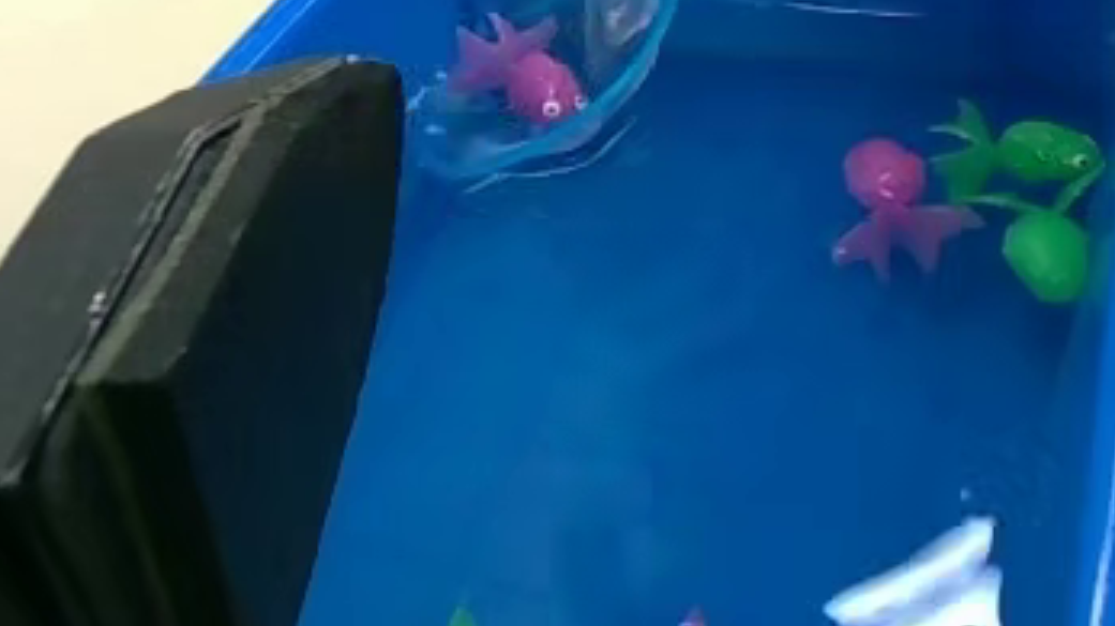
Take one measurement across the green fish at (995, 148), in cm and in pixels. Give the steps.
True size ≈ 3.5 cm
Edges: (939, 155), (1092, 138)
Size in the image = √((1092 - 939)² + (155 - 138)²) = 154 px
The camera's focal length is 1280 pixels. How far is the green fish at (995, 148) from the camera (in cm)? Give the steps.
Depth = focal length × true size / size in the image = 1280 × 3.5 / 154 = 29.1 cm
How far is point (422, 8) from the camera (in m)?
0.307
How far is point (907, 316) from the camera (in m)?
0.266
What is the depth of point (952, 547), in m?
0.225
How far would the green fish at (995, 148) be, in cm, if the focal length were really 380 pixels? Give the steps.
Depth = focal length × true size / size in the image = 380 × 3.5 / 154 = 8.6 cm
